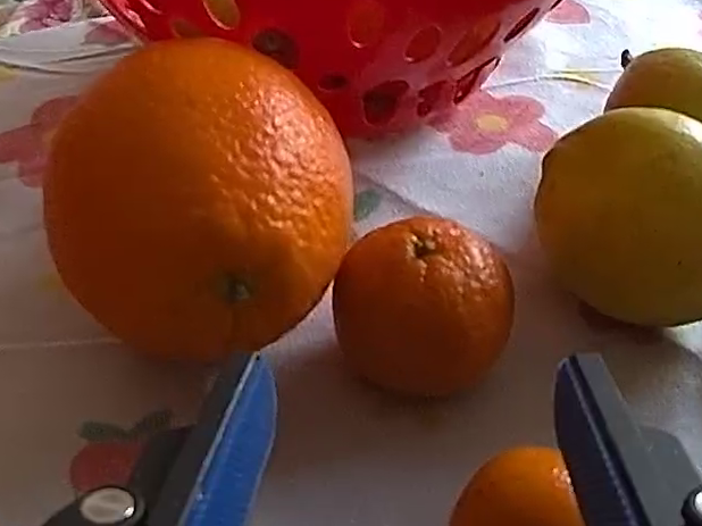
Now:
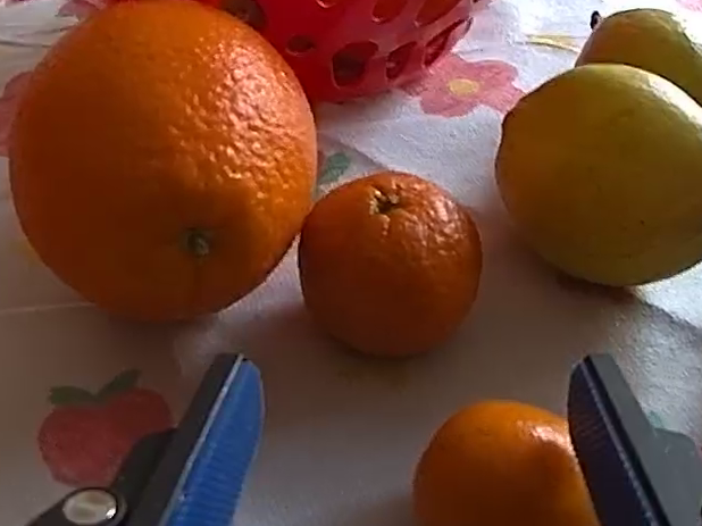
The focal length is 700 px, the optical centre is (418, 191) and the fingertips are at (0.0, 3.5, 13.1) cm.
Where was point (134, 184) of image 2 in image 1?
[173, 229]
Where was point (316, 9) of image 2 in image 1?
[350, 48]
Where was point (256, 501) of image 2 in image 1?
out of view
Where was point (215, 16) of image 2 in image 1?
[251, 58]
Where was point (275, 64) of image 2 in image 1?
[312, 108]
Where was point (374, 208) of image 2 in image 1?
[411, 254]
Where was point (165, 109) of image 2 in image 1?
[206, 157]
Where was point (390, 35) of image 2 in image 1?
[421, 74]
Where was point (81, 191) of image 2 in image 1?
[117, 233]
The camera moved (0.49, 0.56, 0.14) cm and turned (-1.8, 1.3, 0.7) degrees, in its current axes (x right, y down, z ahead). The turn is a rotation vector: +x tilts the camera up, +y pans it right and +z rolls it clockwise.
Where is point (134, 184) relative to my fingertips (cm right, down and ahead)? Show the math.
Match in image 1: (173, 229)
Lens distortion: too large to triangulate
Depth ~ 12.6 cm
Right of the camera ~ -5.4 cm
Down from the camera ~ -0.1 cm
From the fingertips = (right, down, depth) - fingertips = (-5.4, -0.1, 12.6) - (0.0, 3.5, 13.1) = (-5.4, -3.6, -0.5) cm
Is that point where the fingertips would close? no
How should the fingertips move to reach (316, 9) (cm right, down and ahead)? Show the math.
Match in image 1: (350, 48)
Lens distortion: too large to triangulate
Depth ~ 20.0 cm
Right of the camera ~ -3.0 cm
Down from the camera ~ -5.4 cm
From the fingertips = (right, down, depth) - fingertips = (-3.0, -5.4, 20.0) - (0.0, 3.5, 13.1) = (-3.0, -8.9, 6.9) cm
Is that point where the fingertips would close? no
